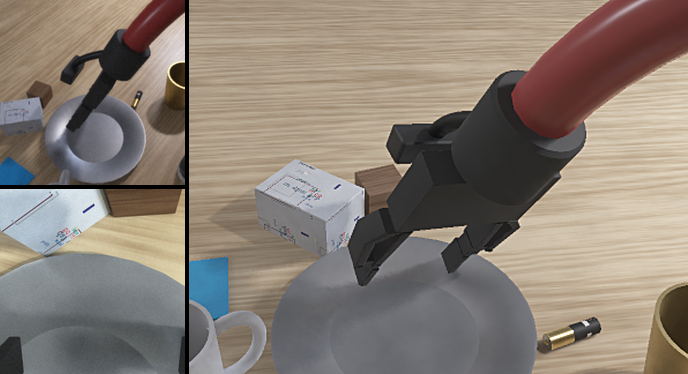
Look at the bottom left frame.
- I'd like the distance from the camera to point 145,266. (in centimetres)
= 11.1
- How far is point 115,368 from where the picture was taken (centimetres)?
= 11.8
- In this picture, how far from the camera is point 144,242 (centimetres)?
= 13.1
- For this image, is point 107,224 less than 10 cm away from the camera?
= no
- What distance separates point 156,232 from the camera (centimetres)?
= 13.0
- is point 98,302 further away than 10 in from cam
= no
